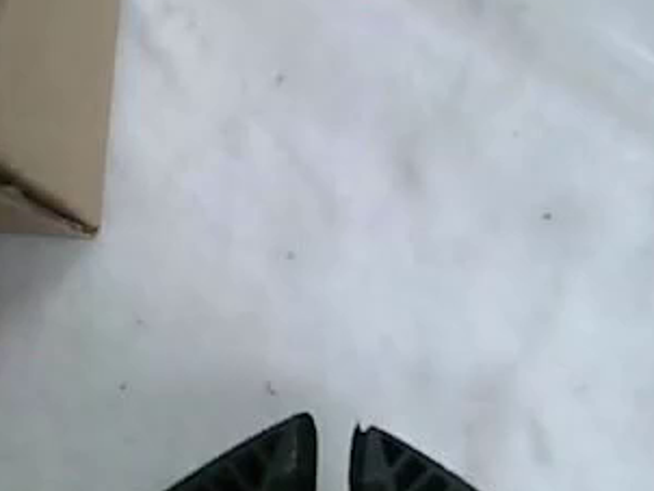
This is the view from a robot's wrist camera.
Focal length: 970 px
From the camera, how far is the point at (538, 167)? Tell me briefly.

I'd say 18.9 centimetres.

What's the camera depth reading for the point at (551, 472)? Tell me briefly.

The point at (551, 472) sits about 17.9 centimetres away.

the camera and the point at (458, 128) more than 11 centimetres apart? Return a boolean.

true

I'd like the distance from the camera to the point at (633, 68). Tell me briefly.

19.3 centimetres, roughly.

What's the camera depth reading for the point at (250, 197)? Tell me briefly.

Roughly 18.9 centimetres from the viewpoint.

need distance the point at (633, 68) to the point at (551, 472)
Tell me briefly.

My estimate is 8.0 centimetres.

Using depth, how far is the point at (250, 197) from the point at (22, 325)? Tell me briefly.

I get 4.8 centimetres.

